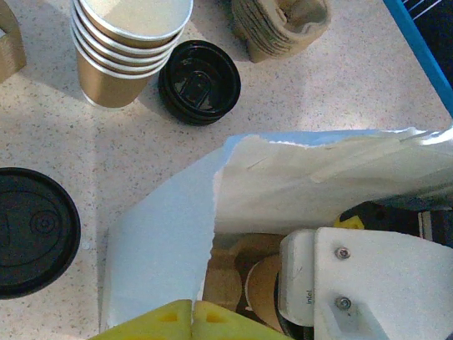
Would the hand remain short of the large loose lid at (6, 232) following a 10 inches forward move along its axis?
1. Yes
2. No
2
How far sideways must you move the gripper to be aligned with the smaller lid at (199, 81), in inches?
Right: 0.3 inches.
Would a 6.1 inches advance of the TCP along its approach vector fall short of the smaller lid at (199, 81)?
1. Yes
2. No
1
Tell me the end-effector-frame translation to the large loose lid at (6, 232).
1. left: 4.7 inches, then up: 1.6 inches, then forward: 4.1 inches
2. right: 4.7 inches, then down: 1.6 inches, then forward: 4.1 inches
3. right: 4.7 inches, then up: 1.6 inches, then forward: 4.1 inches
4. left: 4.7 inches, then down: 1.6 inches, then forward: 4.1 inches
4
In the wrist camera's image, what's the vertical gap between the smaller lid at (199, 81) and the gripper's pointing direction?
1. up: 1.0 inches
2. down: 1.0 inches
1
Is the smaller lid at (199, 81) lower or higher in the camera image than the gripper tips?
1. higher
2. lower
1
